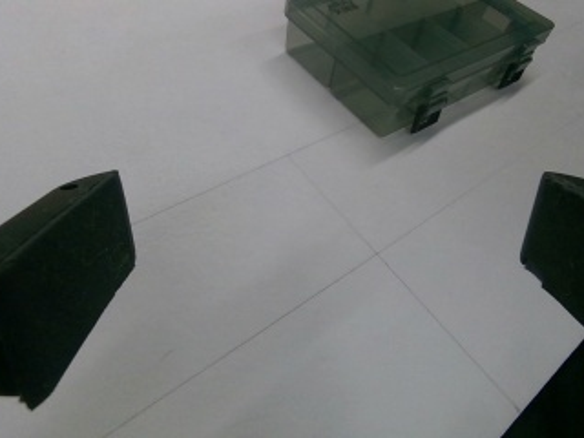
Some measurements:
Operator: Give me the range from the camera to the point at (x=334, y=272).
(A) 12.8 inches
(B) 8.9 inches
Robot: (B)
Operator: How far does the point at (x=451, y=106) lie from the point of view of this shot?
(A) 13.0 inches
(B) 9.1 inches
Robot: (A)
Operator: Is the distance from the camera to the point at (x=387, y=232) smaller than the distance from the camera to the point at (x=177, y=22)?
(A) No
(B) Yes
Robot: (B)
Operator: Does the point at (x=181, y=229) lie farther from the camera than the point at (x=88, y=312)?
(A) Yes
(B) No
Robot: (A)
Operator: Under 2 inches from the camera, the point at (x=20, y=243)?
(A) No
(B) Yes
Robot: (A)
